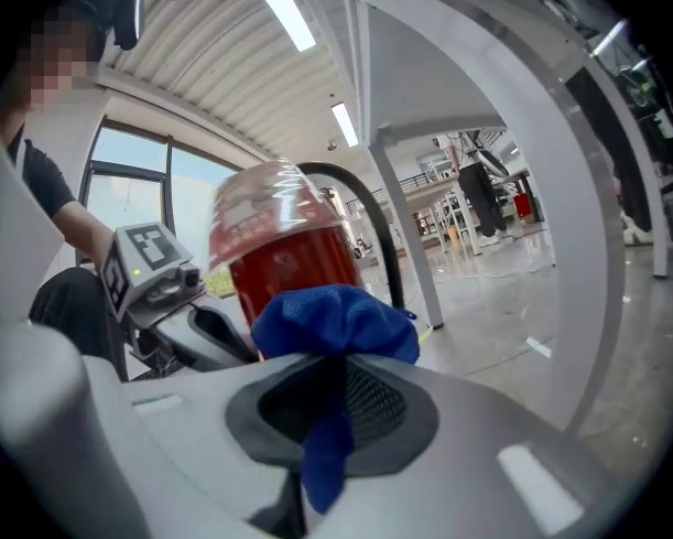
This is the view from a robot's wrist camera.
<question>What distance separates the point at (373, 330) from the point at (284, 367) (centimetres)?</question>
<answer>~5.7 cm.</answer>
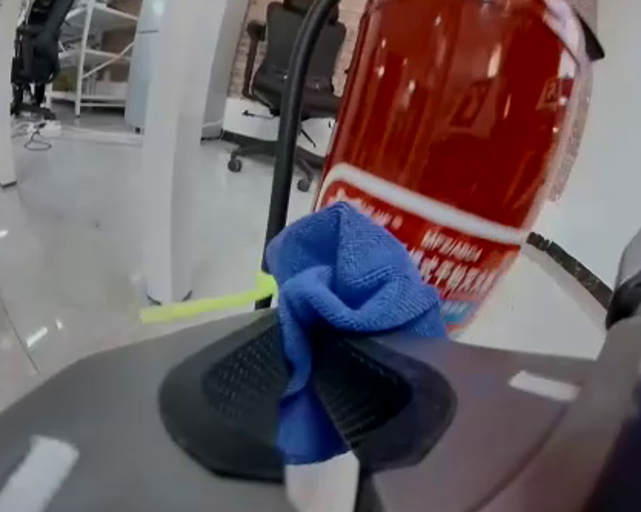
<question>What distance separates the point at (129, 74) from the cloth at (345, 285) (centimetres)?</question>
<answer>~188.3 cm.</answer>
